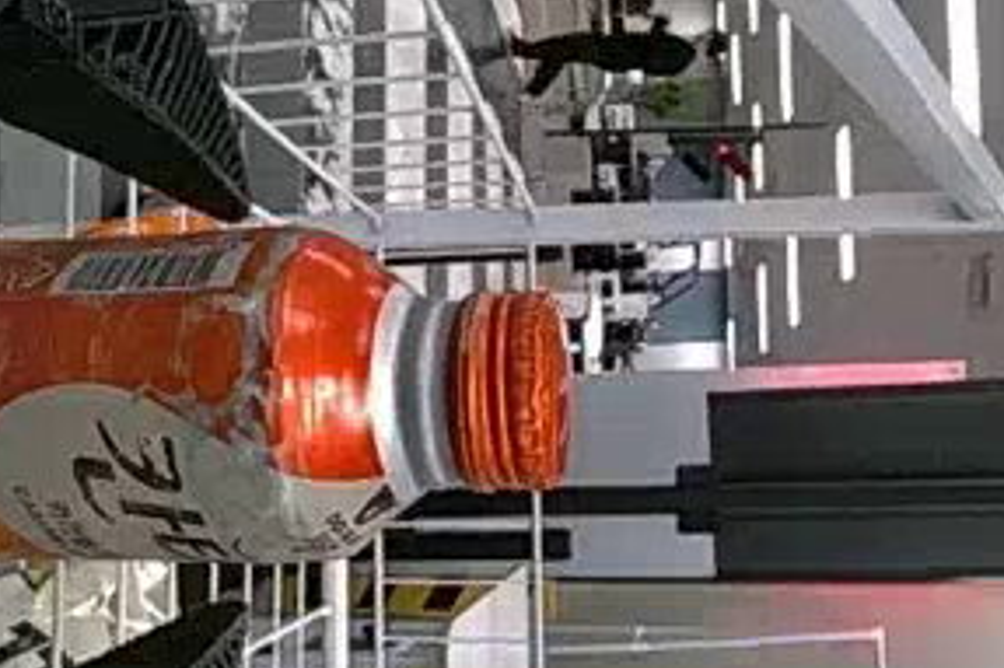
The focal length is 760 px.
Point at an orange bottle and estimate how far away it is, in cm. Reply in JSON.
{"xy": [208, 396], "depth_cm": 11.9}
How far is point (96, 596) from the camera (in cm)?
35.1
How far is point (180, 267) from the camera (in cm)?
12.9
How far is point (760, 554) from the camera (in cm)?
128.8
